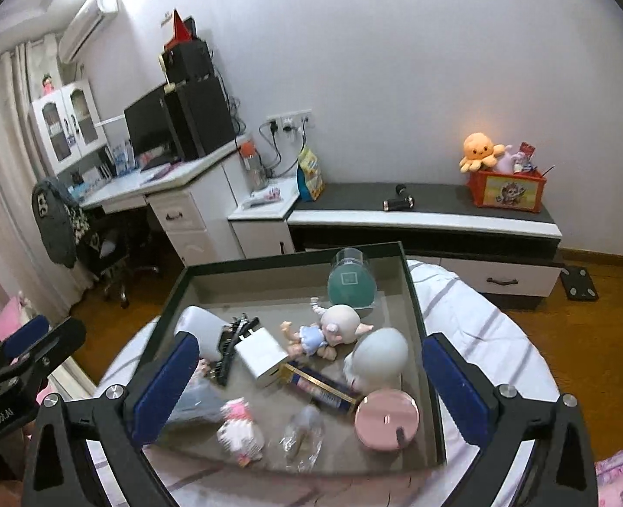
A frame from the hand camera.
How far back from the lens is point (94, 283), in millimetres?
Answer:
1876
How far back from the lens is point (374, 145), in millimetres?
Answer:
1154
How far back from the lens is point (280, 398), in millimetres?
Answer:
228
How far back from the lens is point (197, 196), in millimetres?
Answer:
1031
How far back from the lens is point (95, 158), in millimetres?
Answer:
1699
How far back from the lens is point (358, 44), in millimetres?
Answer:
872
